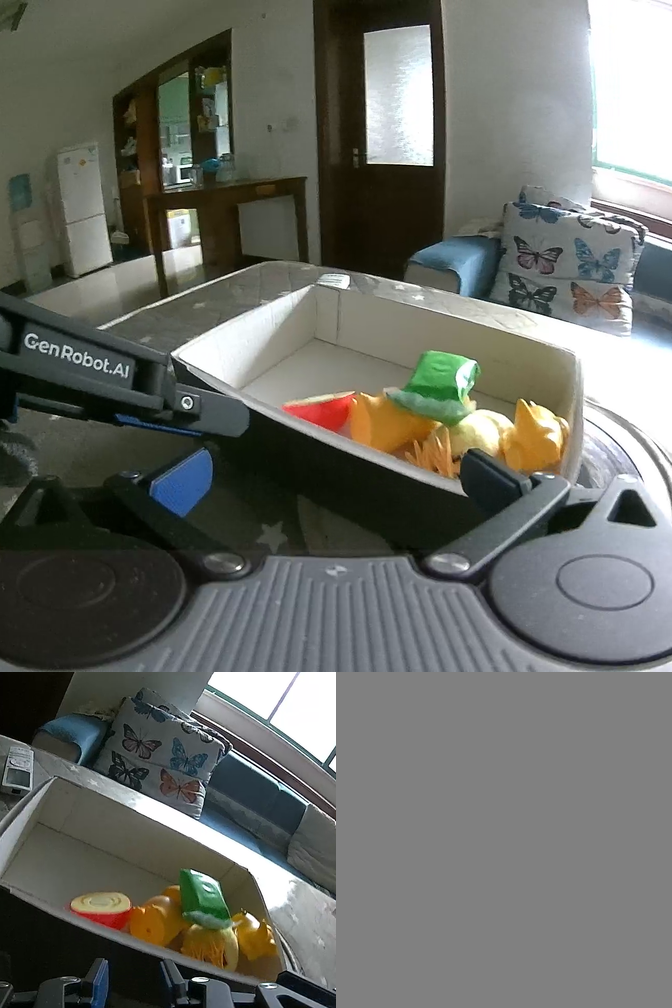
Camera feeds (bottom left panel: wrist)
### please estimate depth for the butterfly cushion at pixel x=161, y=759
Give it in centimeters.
Approx. 159.3 centimeters

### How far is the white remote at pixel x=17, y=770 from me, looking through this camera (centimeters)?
Approx. 42.6 centimeters

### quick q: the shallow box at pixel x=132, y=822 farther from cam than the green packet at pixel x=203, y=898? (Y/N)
Y

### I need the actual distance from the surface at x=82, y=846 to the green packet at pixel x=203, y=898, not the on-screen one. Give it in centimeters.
Approx. 16.9 centimeters

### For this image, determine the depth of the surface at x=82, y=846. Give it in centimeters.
Approx. 36.3 centimeters

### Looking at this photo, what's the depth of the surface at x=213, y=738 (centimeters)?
Approx. 164.7 centimeters

